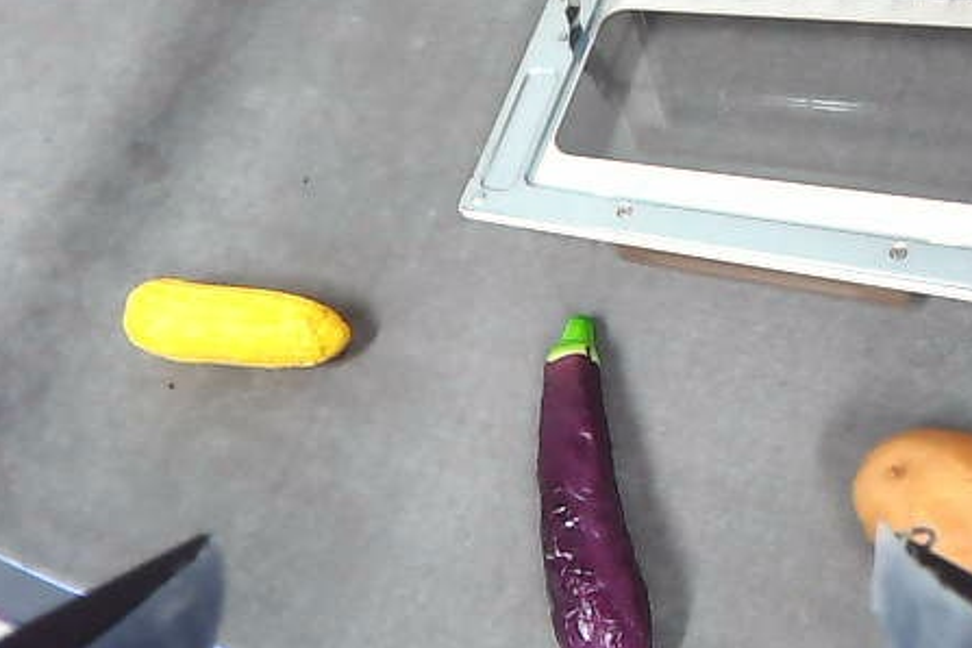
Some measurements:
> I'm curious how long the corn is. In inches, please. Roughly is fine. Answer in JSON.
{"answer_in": 5}
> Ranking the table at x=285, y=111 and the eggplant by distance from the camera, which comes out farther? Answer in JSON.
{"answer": "table"}
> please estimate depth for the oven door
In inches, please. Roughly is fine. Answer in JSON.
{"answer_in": 19}
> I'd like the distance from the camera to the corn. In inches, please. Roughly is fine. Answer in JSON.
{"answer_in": 19}
